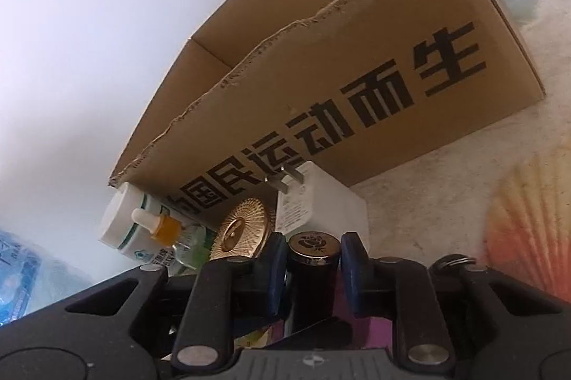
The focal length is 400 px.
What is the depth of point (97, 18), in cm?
94.2
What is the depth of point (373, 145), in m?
0.218
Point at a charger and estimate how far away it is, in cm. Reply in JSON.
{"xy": [315, 201], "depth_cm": 19.5}
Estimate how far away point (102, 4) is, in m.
0.963
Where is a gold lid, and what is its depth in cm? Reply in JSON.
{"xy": [321, 246], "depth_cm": 12.6}
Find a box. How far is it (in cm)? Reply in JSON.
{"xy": [374, 46], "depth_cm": 16.4}
